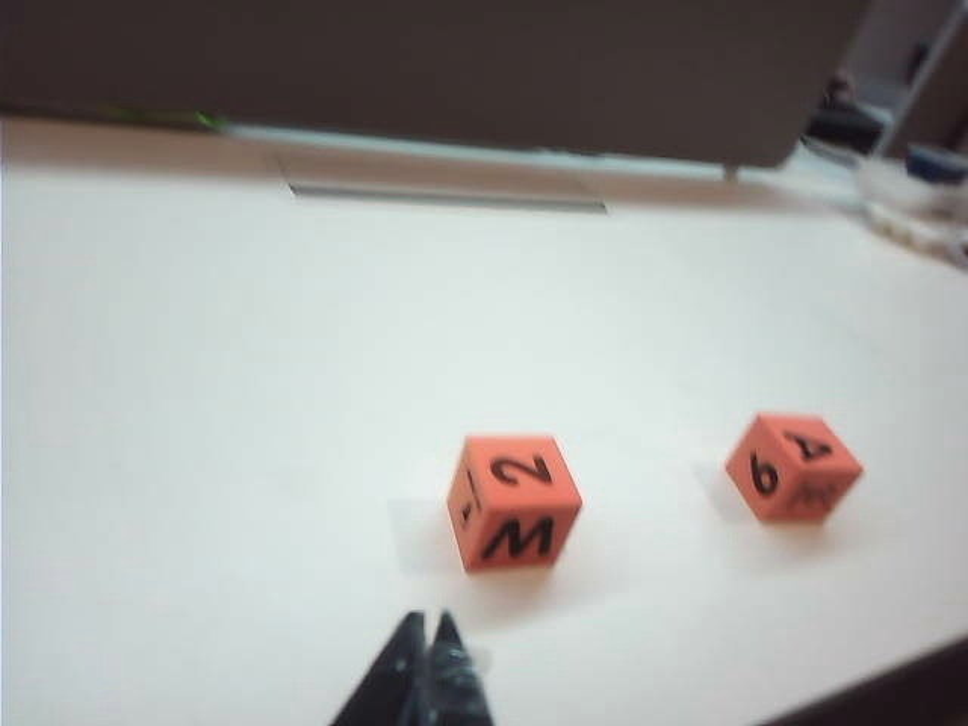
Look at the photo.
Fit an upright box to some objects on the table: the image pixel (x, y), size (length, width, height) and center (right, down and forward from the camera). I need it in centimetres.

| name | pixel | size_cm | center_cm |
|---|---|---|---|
| red cube | [513, 501] | [5.4, 4.8, 5.2] | [1.1, 7.6, 36.0] |

